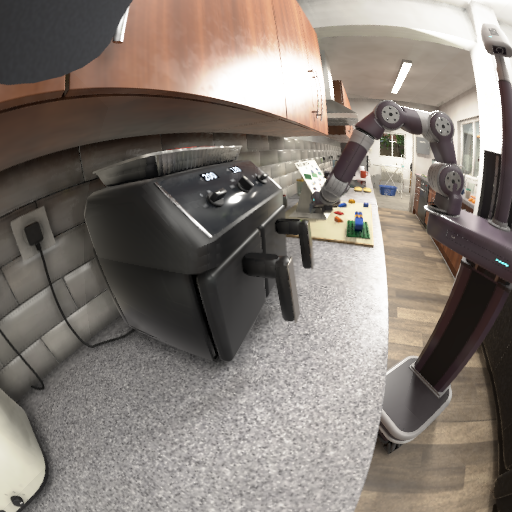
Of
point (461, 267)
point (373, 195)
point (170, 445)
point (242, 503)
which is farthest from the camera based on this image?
point (373, 195)

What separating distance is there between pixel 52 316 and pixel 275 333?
0.496 metres

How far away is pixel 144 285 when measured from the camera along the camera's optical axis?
323 millimetres

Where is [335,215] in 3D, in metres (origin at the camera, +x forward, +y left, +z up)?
(1.041, -0.400, 0.204)

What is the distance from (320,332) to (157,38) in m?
0.564

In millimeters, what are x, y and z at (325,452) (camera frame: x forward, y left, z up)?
(199, -93, -263)

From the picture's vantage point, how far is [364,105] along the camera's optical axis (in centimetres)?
351.2

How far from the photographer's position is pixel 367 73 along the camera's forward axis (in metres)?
2.070

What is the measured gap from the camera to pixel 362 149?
0.514 metres

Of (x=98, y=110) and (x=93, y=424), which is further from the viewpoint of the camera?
(x=93, y=424)

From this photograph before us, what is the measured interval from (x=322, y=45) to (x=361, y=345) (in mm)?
2686

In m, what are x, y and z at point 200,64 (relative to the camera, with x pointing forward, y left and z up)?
(0.240, 0.086, 0.297)

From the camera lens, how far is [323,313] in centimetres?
45.8

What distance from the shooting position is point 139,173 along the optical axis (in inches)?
11.20

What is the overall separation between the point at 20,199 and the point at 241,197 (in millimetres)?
448

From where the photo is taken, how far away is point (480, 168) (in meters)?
1.011

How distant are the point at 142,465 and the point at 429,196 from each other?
4.212m

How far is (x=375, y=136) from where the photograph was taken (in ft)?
1.579

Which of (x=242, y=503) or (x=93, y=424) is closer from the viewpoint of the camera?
(x=242, y=503)

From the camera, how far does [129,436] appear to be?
21.8 centimetres

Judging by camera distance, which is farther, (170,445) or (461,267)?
(461,267)

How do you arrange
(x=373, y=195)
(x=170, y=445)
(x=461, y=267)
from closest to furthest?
(x=170, y=445), (x=461, y=267), (x=373, y=195)

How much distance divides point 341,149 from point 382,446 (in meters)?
5.041
